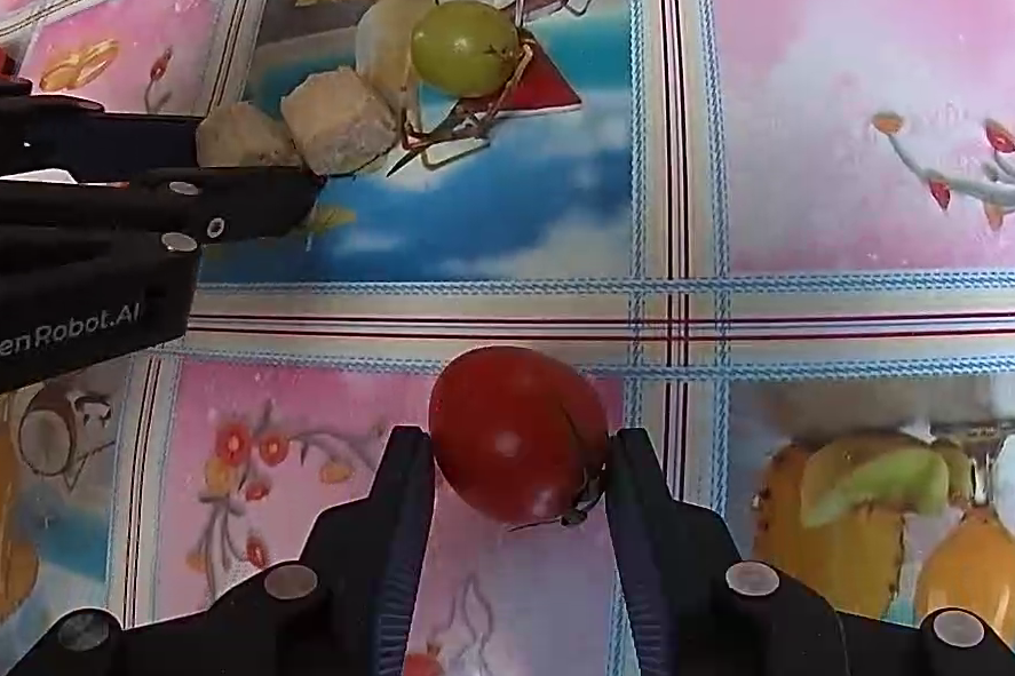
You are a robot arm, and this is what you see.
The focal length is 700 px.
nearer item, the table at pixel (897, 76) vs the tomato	the tomato
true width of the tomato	3.1 cm
